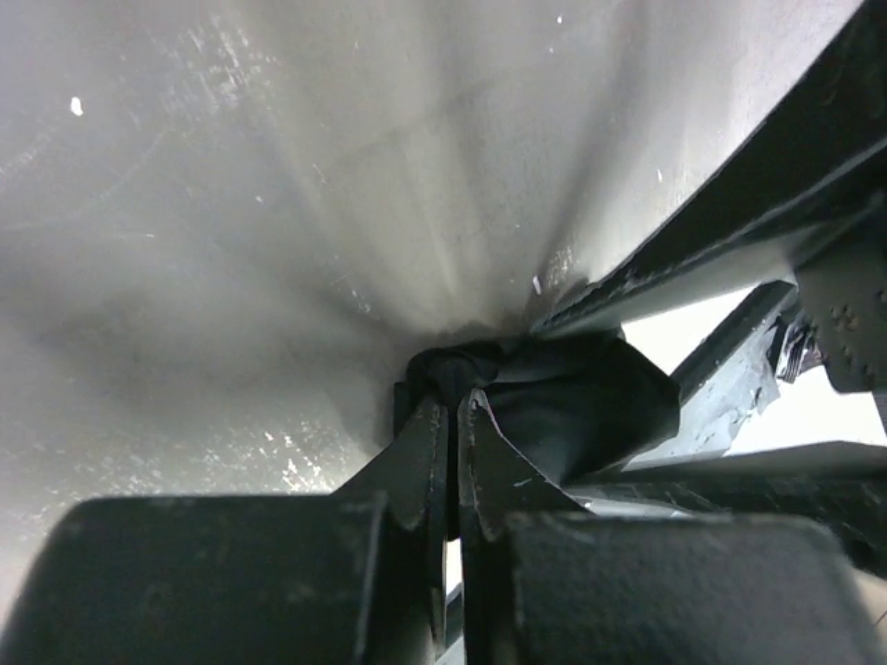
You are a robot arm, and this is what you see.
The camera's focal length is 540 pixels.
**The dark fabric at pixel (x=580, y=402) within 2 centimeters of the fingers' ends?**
no

